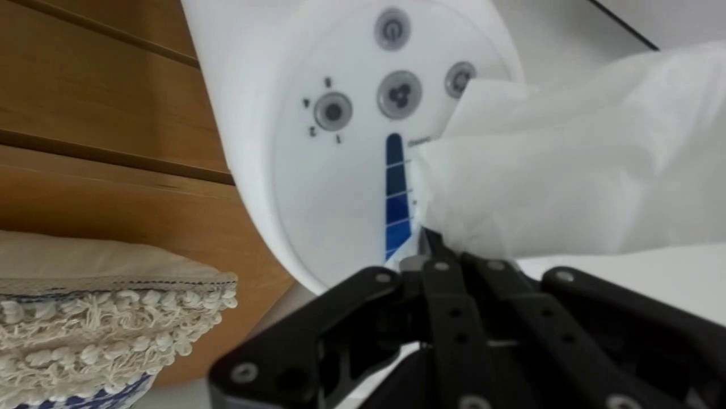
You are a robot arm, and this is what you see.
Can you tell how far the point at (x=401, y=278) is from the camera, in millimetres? 127 millimetres
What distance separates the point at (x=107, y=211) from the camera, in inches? 15 inches
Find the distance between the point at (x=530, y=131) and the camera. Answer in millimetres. 159 millimetres
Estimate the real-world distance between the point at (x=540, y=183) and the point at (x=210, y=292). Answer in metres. 0.33 metres
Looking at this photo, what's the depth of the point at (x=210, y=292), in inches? 16 inches
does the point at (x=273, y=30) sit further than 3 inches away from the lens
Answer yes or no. Yes
